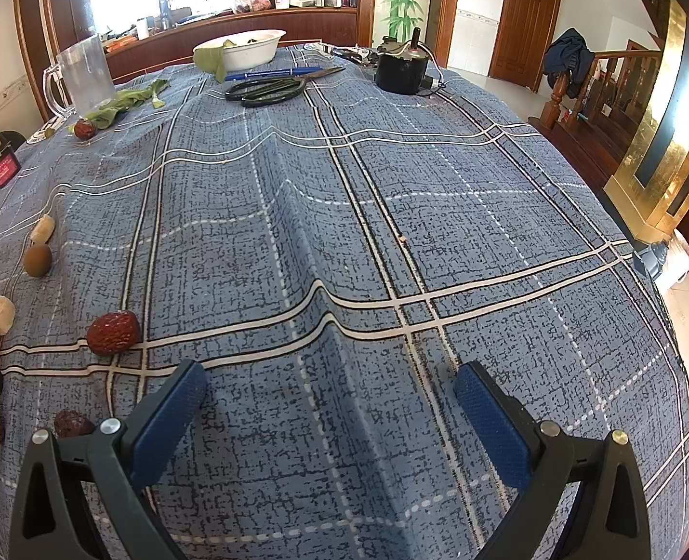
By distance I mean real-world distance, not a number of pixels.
A straight line from point (247, 469) to point (263, 491) would be 10mm long.
Relative to the camera, point (544, 188) sits at a depth of 190mm.
The distance between the lens and point (465, 86) is 291mm.
The depth of point (263, 491) is 81mm.
Point (318, 477) has a depth from the camera of 86mm.
In the comparison between point (247, 469) and point (315, 43), the closer to the camera is point (247, 469).
